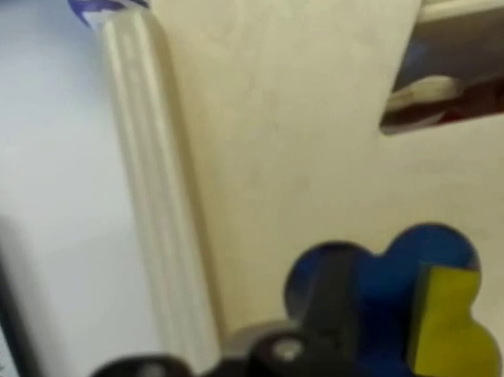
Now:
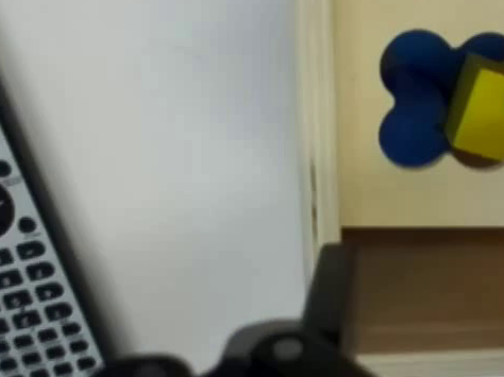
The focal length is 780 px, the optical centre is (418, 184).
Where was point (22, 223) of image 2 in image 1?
out of view
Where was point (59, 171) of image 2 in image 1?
out of view
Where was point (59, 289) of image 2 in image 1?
out of view
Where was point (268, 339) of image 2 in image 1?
on the gripper
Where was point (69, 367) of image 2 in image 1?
out of view
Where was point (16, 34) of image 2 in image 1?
[54, 294]
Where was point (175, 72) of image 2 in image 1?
hidden
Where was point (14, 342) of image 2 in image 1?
out of view
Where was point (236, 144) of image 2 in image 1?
out of view
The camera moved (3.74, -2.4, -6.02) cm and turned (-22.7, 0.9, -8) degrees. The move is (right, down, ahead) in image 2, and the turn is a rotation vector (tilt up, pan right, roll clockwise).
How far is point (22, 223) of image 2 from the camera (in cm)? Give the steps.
Match in image 1: out of view, so can't triangulate
Estimated depth: about 31.6 cm
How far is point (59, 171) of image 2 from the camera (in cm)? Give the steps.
Match in image 1: out of view, so can't triangulate
Estimated depth: about 33.3 cm
